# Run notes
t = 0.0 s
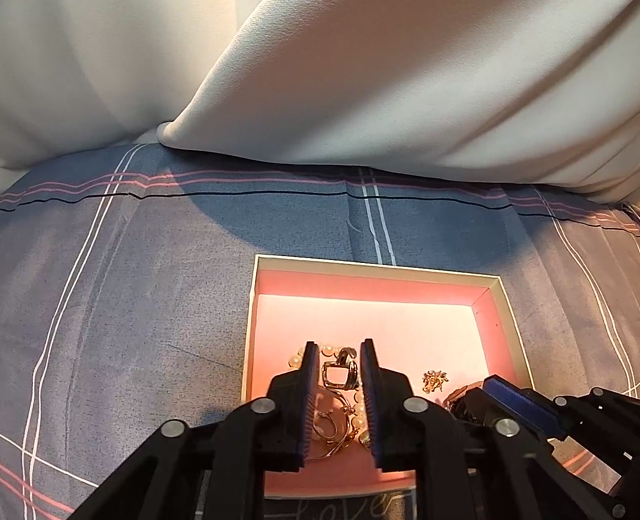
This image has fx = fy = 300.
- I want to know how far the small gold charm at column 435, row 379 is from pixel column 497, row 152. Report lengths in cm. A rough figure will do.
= 22
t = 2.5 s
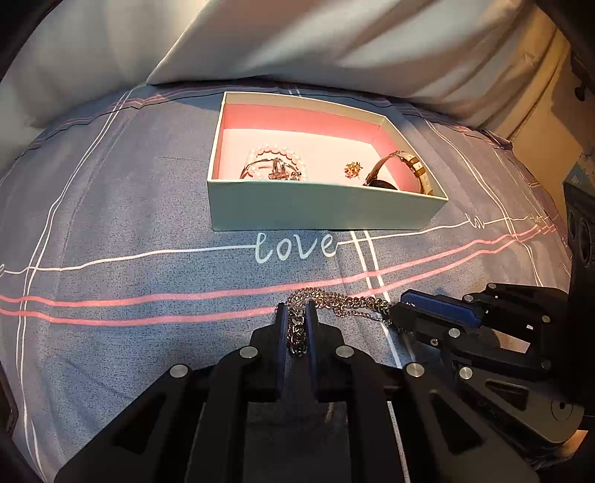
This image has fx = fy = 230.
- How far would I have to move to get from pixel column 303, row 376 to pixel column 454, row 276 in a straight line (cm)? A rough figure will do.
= 17
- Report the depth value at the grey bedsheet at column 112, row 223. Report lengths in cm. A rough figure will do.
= 14
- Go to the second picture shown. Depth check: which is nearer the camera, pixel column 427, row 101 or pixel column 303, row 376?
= pixel column 303, row 376
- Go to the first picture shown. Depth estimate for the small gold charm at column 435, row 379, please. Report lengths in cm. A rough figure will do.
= 21
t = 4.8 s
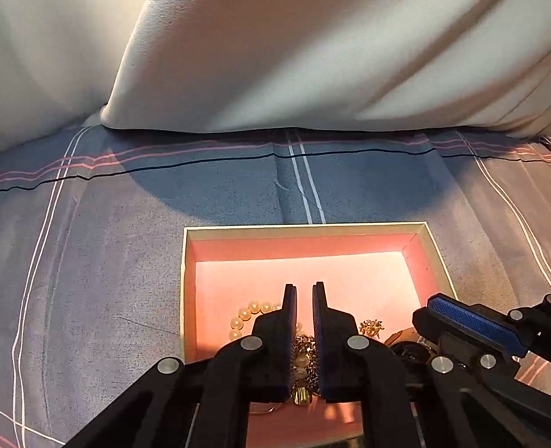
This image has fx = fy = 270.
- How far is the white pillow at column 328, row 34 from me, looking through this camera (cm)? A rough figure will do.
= 15
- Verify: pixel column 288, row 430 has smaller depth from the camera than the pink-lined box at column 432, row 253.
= yep
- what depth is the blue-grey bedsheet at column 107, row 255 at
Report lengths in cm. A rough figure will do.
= 22
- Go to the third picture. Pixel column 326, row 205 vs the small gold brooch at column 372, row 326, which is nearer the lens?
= small gold brooch at column 372, row 326
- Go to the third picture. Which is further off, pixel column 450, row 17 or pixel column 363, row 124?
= pixel column 363, row 124
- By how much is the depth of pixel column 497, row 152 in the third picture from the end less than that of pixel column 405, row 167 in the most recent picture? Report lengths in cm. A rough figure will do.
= 7
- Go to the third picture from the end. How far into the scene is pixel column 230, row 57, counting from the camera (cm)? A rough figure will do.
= 13
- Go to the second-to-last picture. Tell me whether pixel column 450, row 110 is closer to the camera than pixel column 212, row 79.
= nope
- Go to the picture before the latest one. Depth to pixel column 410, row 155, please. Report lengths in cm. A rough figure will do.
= 18
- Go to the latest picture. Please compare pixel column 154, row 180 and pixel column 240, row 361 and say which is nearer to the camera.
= pixel column 240, row 361
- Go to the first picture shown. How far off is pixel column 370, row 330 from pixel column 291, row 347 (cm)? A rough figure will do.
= 6
